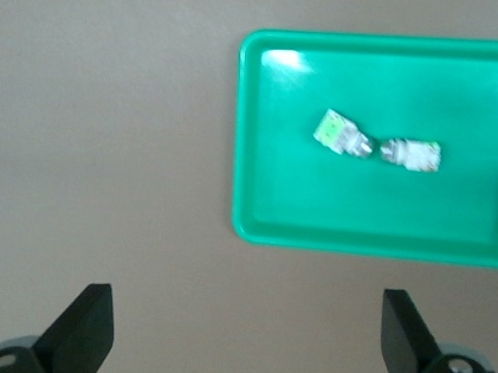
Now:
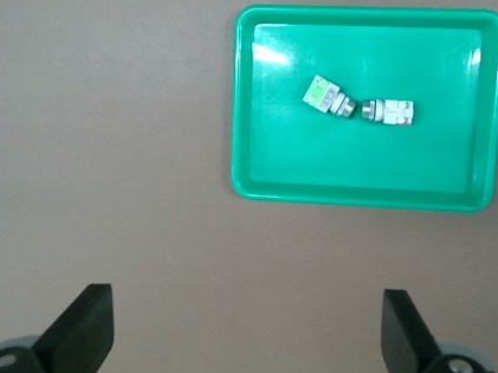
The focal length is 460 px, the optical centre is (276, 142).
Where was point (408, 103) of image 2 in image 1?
[433, 147]
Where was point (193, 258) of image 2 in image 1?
[189, 302]
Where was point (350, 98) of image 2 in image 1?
[368, 137]
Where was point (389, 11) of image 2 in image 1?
[416, 40]
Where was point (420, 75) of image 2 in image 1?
[448, 112]
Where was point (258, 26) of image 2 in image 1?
[266, 52]
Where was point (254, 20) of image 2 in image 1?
[262, 46]
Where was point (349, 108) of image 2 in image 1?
[367, 149]
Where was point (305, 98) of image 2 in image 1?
[317, 136]
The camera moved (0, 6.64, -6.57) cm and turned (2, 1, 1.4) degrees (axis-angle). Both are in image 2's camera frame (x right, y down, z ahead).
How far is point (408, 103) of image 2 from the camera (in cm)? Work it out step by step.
Match in image 1: (433, 147)
Lens distortion: small
Corrected for the turn = (433, 147) rotated by (-2, -1, -1.4) degrees = (424, 159)
Parallax in y = 159 - 103 = 56 px
Pixels from centre = 159 - 142 = 17 px
Depth = (focal length × move down - pixels from centre × move ahead) / parallax = (460 × 6.64 - 17 × (-6.57)) / 56 = (3054.4 - (-111.69)) / 56 = 3166.09 / 56 = 56.5 cm
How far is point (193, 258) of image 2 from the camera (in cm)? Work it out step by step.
Match in image 1: (189, 302)
Lens distortion: small
Corrected for the turn = (189, 302) rotated by (-2, -1, -1.4) degrees = (184, 323)
Parallax in y = 323 - 258 = 65 px
Pixels from centre = 323 - 142 = 181 px
Depth = (focal length × move down - pixels from centre × move ahead) / parallax = (460 × 6.64 - 181 × (-6.57)) / 65 = (3054.4 - (-1189.17)) / 65 = 4243.57 / 65 = 65.3 cm
